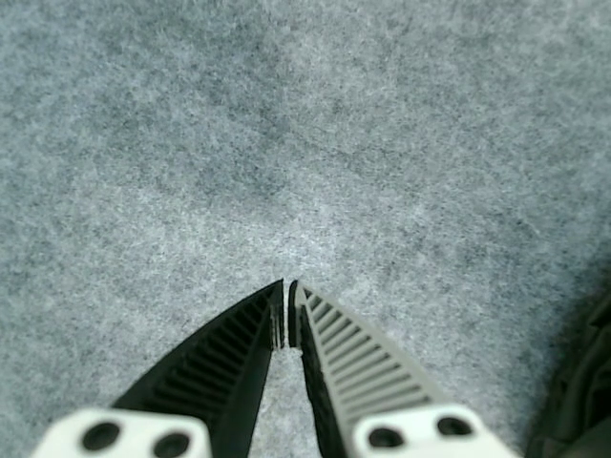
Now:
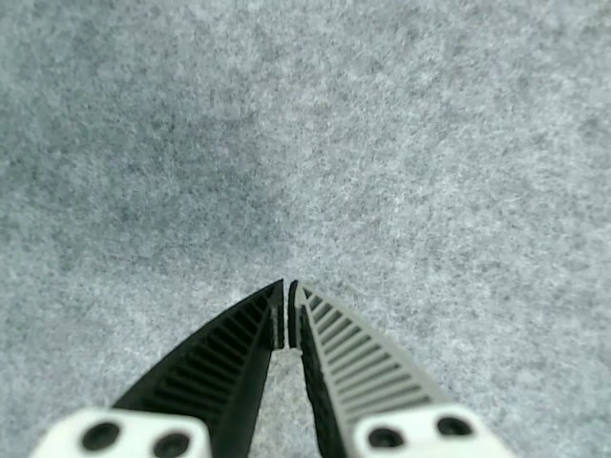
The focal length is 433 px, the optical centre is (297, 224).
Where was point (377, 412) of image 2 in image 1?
on the gripper
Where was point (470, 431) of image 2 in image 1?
on the gripper
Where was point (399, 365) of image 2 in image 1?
on the gripper
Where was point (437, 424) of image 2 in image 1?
on the gripper
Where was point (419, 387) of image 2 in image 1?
on the gripper
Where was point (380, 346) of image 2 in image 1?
on the gripper
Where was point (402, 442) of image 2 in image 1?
on the gripper
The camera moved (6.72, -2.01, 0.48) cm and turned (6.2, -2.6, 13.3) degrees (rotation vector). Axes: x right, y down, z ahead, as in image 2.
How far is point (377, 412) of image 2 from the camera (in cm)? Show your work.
In image 1: it moves with the camera, so can't triangulate
Depth by eye ≈ 7.8 cm
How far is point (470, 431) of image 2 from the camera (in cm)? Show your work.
In image 1: it moves with the camera, so can't triangulate
Depth by eye ≈ 7.2 cm
